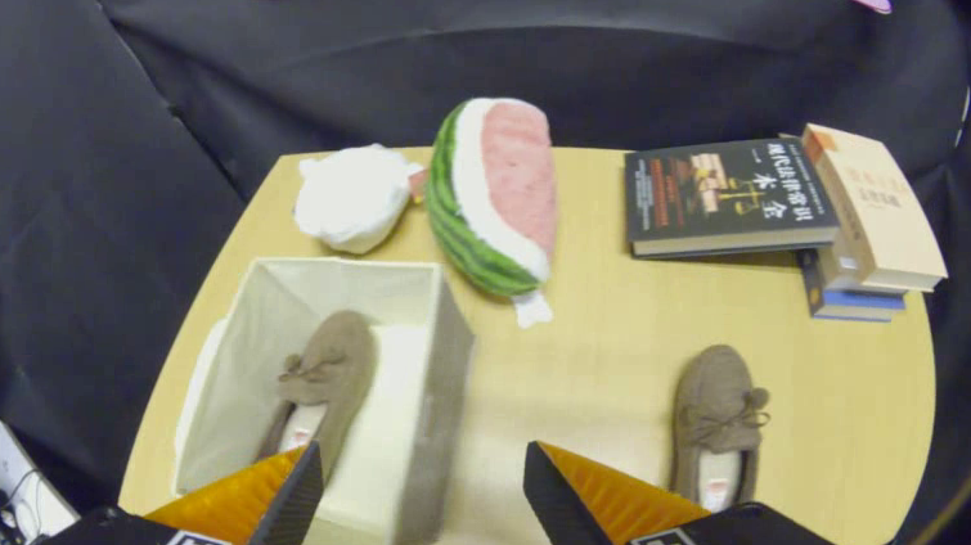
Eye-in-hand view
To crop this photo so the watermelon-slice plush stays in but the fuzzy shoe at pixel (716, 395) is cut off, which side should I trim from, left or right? right
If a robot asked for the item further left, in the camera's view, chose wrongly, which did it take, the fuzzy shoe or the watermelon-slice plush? the fuzzy shoe
